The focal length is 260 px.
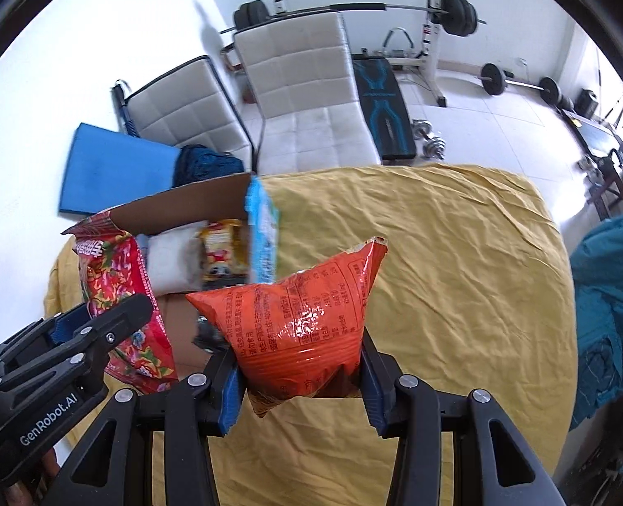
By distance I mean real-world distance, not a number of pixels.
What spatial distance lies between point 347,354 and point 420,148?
55.25 inches

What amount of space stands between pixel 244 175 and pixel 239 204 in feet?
0.20

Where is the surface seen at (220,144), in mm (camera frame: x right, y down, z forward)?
(-347, -426, 879)

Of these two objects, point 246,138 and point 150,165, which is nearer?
point 150,165

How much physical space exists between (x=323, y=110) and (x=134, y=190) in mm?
757

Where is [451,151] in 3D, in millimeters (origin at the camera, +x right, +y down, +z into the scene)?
(805, -588, 1227)

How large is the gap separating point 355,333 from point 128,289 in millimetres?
152

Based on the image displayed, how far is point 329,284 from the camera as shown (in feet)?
0.31

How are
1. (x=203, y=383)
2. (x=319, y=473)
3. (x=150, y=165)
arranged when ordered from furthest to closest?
(x=150, y=165) > (x=319, y=473) > (x=203, y=383)

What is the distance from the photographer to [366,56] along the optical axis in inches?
55.31

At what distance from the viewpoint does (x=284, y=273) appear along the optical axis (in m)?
0.36

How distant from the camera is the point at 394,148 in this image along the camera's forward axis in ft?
3.83

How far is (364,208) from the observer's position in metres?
0.37

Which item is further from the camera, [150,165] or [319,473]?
[150,165]

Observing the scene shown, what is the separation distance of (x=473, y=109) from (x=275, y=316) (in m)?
2.02

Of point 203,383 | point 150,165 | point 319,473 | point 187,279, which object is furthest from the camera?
point 150,165

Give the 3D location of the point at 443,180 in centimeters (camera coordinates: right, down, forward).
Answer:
(21.8, -12.2, 36.9)

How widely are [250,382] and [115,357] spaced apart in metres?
0.12

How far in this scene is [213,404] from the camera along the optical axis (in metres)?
0.06

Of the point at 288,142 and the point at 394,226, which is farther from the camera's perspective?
the point at 288,142

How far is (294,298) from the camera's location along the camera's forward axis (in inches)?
3.65

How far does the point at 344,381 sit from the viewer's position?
0.09 meters

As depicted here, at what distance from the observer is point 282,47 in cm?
68.4
